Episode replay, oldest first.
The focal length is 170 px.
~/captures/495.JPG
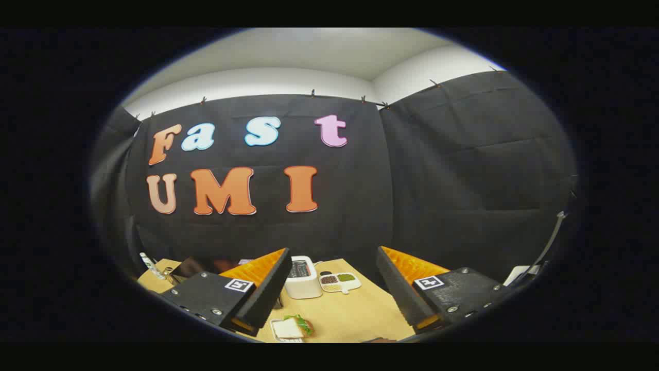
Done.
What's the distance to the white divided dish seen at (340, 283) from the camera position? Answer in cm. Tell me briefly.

Approximately 62.9 centimetres.

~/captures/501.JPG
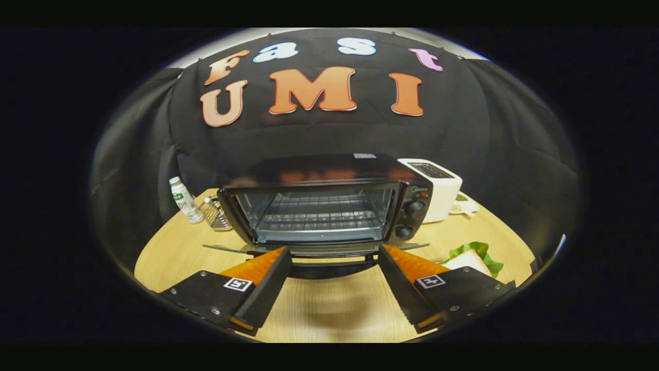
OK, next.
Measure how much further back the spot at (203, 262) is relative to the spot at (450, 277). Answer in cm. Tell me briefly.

20.4 centimetres behind.

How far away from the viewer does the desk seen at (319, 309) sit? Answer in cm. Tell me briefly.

Maybe 21.1 centimetres.

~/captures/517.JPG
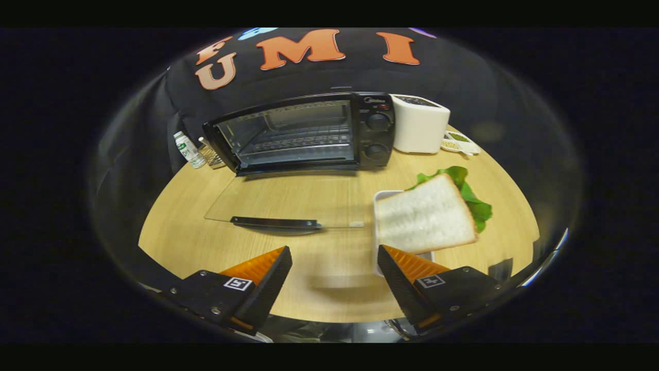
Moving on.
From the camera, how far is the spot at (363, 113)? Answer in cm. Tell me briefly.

Roughly 22.5 centimetres from the viewpoint.

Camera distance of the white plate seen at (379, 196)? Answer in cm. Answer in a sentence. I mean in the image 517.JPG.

That's 24.5 centimetres.

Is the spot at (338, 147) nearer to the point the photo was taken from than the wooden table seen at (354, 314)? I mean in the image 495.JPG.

No

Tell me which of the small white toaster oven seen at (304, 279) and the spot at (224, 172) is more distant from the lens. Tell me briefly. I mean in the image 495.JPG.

The spot at (224, 172), by depth.

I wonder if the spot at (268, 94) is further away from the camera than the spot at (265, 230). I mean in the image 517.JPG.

Yes

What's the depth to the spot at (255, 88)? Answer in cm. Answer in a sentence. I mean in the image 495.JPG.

The depth is 127.8 centimetres.

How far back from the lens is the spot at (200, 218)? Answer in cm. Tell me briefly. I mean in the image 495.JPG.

Depth: 67.4 centimetres.

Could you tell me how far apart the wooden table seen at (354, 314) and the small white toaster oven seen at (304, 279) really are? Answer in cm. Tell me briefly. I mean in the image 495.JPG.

Looks like 22.7 centimetres.

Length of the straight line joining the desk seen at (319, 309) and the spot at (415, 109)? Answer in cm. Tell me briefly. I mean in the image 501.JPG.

About 86.3 centimetres, straight-line.

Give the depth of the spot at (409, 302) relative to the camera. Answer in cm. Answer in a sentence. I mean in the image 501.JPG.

It's roughly 6.8 centimetres from the lens.

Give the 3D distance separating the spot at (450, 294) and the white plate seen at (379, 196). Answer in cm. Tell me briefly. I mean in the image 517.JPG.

Close to 20.1 centimetres.

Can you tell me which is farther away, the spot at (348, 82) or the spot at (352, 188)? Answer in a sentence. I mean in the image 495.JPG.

The spot at (348, 82), it's more distant.

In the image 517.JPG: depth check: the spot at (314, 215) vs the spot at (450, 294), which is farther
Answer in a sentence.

The spot at (314, 215) is more distant.

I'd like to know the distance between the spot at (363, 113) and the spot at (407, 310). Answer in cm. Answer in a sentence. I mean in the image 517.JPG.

That's roughly 26.6 centimetres.

